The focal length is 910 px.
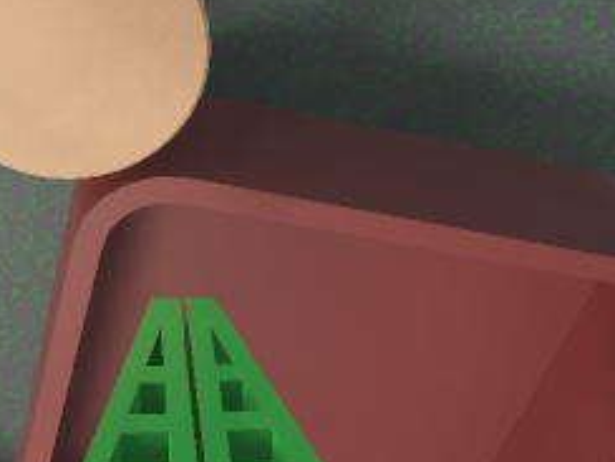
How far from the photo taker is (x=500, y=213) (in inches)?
8.15

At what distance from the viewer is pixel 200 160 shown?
0.186 metres

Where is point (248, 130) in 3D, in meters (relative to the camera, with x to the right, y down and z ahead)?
(-0.013, -0.023, 0.204)

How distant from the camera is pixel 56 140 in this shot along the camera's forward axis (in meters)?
0.163

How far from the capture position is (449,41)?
0.217 meters

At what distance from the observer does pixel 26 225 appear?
0.225 metres

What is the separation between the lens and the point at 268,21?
20.6 centimetres

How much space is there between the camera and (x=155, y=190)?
17.8 cm

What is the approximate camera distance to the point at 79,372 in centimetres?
25.1

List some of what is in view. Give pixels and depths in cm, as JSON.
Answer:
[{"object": "tray", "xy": [386, 339], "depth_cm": 26.0}, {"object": "cylinder", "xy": [66, 18], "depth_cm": 15.0}]
